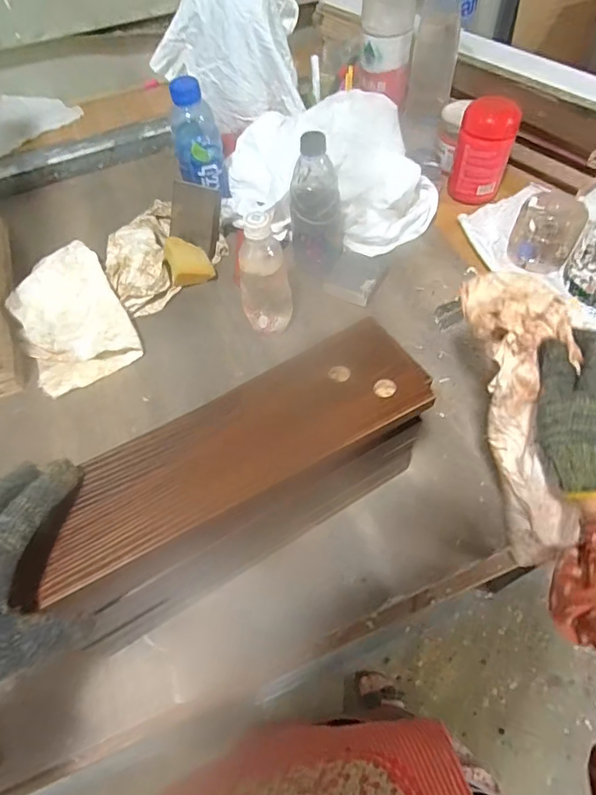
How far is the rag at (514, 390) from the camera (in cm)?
43.7
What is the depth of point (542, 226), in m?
0.65
